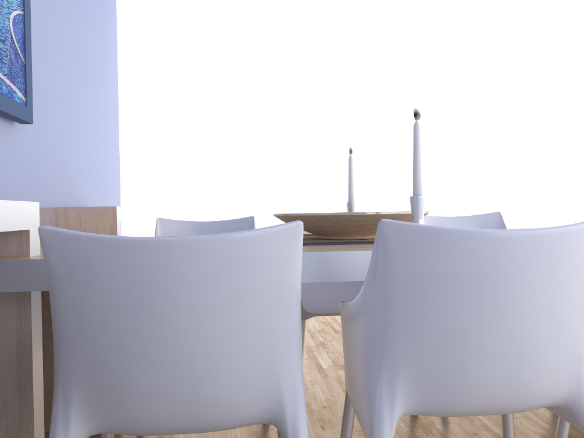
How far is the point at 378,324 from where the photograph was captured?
952 millimetres

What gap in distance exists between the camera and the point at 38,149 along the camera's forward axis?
2.39m

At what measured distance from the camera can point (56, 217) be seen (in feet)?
6.32

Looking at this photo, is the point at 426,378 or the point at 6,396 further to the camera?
the point at 6,396

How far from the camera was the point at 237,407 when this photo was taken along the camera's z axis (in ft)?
2.97

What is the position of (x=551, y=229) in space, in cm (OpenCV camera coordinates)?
(44, 2, 88)

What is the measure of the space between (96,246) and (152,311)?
14 cm

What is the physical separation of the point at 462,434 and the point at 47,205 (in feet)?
6.85

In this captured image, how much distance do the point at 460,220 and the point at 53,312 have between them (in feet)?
6.74

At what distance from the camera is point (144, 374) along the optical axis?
85cm

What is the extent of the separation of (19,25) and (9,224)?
138cm

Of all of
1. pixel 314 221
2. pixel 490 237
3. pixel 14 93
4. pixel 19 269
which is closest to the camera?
pixel 490 237

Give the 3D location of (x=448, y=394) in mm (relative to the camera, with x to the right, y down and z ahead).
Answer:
(286, 319, 941)

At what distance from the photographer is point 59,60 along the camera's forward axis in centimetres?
270

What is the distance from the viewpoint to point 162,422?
2.93ft

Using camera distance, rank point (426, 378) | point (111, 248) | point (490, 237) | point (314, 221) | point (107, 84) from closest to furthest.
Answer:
point (111, 248) < point (490, 237) < point (426, 378) < point (314, 221) < point (107, 84)

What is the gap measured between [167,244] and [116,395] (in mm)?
283

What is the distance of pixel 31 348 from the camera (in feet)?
3.72

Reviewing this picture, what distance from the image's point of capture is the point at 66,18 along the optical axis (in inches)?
111

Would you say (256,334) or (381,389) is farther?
(381,389)

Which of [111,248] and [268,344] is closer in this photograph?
[111,248]

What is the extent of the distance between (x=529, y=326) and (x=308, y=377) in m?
1.74

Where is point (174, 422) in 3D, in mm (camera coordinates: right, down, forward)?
(-204, 353, 896)
